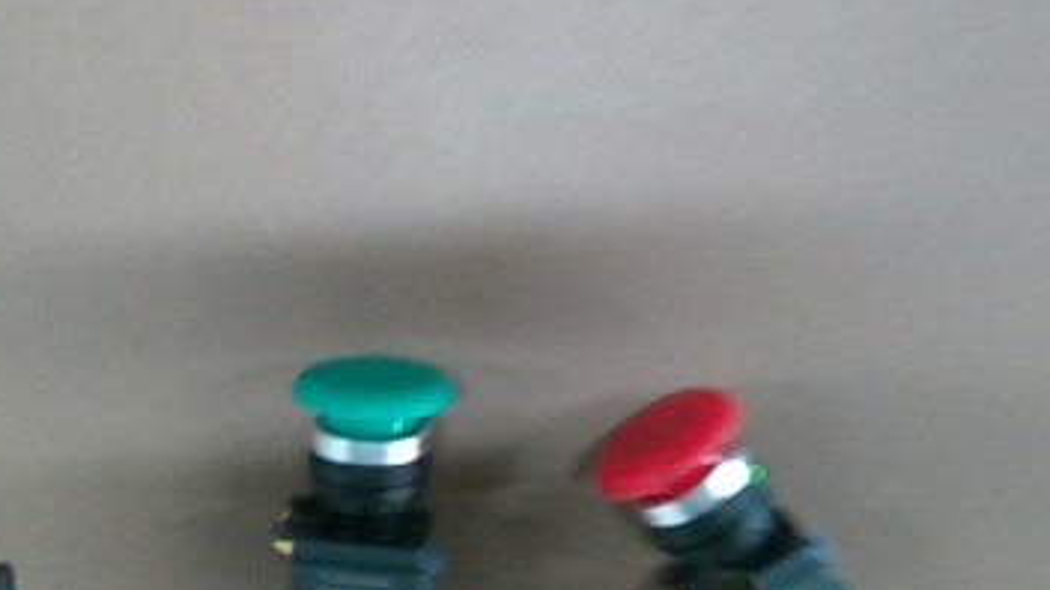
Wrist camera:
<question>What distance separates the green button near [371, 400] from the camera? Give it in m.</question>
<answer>Maybe 0.269 meters.</answer>
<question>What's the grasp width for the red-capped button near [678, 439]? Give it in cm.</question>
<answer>Somewhere near 3.7 centimeters.</answer>
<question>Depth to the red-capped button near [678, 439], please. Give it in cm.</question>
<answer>The red-capped button near [678, 439] sits about 26.8 centimeters away.</answer>
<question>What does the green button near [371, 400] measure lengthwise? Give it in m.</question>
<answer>Best guess, 0.037 meters.</answer>
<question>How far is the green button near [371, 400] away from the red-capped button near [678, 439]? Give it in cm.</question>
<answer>They're about 7.2 centimeters apart.</answer>
